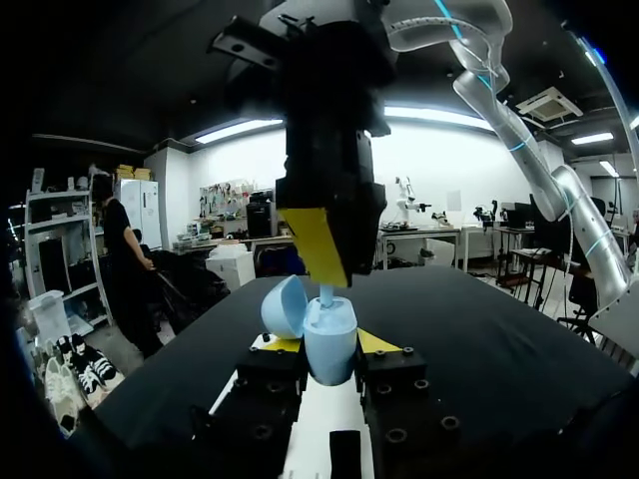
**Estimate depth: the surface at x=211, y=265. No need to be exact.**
203cm

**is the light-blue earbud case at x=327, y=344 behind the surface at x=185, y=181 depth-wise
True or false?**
False

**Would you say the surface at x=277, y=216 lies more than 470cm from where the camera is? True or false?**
False

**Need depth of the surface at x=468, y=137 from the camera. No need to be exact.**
271cm

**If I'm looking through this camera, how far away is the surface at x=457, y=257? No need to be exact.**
229cm

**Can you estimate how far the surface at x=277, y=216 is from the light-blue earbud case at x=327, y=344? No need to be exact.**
284cm

